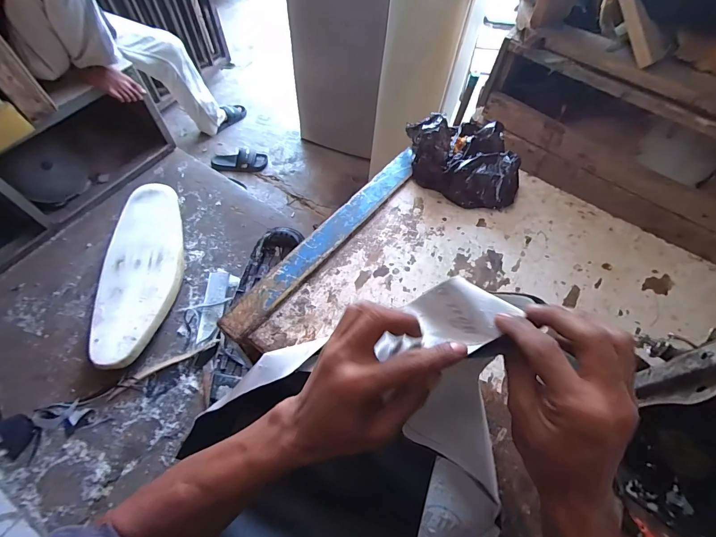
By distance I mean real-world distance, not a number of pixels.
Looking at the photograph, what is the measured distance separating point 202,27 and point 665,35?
214.0 centimetres

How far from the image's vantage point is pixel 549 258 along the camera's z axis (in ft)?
1.950

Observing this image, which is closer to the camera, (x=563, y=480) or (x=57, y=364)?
(x=563, y=480)

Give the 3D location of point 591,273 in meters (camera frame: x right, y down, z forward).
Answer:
(0.381, 0.008, 0.580)

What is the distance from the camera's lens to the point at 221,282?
4.248 feet

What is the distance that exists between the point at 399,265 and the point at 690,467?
0.450 meters

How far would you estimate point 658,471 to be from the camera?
43.9 cm

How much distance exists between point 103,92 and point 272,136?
782mm

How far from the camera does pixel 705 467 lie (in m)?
0.440

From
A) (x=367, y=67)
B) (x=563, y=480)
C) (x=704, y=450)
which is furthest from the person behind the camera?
(x=367, y=67)

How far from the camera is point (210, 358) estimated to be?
1145 mm

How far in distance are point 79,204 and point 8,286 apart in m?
0.376

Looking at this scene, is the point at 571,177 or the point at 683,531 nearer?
the point at 683,531

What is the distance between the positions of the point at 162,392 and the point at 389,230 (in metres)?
0.933

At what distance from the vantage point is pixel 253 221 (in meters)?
1.447

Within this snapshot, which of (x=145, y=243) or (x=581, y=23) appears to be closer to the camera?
(x=581, y=23)

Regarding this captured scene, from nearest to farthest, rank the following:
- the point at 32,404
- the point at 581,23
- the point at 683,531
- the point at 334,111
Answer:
the point at 683,531, the point at 581,23, the point at 32,404, the point at 334,111

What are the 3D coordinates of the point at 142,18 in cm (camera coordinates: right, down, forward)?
(-104.5, -121.2, 171.7)

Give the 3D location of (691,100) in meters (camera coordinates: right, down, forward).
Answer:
(0.536, -0.270, 0.570)

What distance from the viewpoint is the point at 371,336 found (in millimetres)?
274

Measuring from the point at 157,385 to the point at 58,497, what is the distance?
0.348 meters

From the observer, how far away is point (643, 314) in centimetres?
54.4

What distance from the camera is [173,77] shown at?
1.616 metres
